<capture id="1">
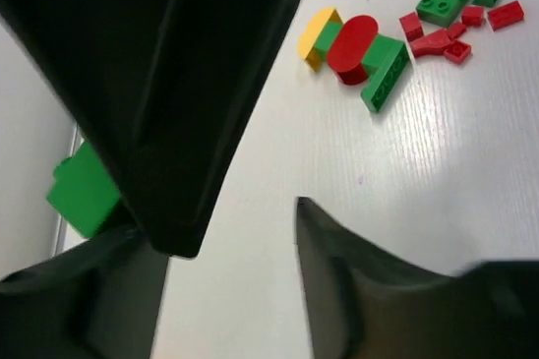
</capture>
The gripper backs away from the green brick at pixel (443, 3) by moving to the left.
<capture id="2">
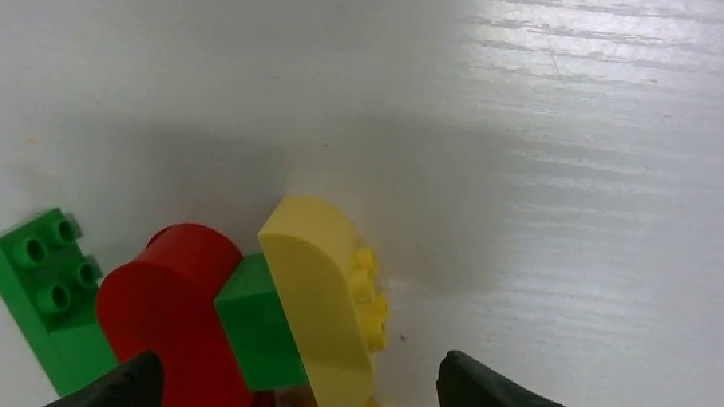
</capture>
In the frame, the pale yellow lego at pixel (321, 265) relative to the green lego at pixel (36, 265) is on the right.
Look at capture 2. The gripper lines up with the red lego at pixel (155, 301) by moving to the left.
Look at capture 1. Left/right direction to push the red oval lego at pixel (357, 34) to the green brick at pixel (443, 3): right.
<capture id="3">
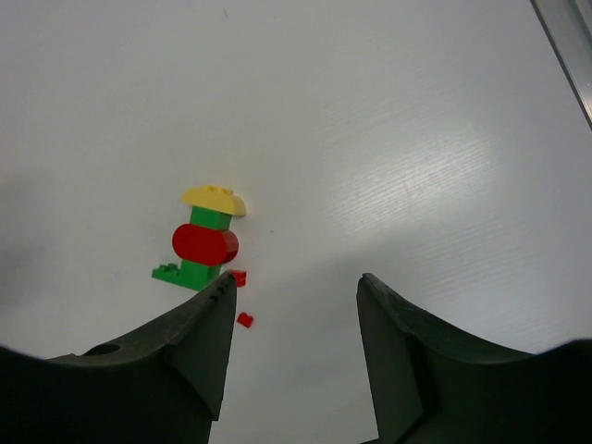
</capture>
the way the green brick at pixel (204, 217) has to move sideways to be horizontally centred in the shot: right.
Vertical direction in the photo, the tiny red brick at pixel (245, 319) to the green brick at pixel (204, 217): up.
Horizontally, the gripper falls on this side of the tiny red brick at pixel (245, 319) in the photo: right
